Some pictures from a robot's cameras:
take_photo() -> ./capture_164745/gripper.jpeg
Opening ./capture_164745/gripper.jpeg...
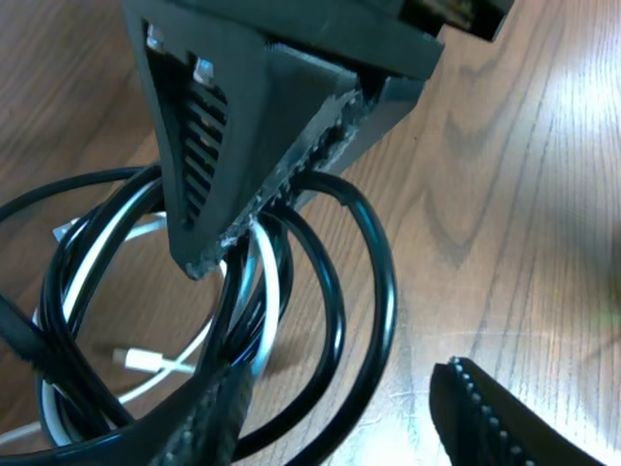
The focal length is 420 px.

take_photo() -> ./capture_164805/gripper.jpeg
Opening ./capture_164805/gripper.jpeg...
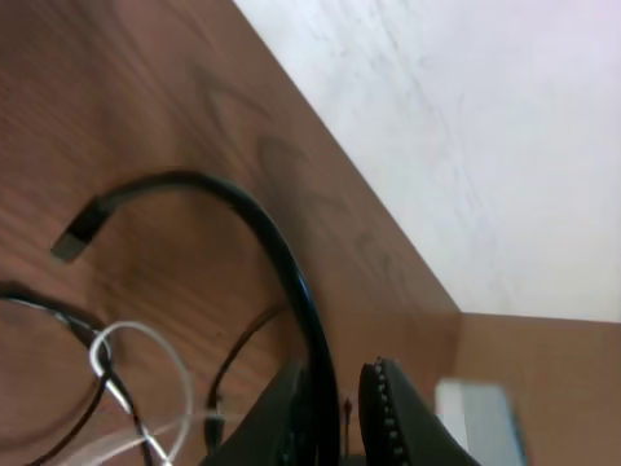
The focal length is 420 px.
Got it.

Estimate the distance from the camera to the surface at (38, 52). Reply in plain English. The surface at (38, 52) has a depth from the camera of 29.2 cm.
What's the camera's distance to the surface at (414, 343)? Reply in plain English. The surface at (414, 343) is at a depth of 81.3 cm.
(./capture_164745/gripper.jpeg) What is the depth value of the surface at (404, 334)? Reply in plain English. Measured from the camera, the surface at (404, 334) is 27.3 cm away.
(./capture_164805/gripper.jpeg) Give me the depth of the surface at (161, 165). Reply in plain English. Along the camera's viewing axis, the surface at (161, 165) is 36.5 cm out.
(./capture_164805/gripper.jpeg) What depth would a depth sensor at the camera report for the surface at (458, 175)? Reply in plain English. The distance from the camera to the surface at (458, 175) comes out to 58.6 cm.
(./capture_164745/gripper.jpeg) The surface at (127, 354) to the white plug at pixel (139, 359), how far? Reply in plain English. The segment joining the surface at (127, 354) and the white plug at pixel (139, 359) has a length of 0.7 cm.
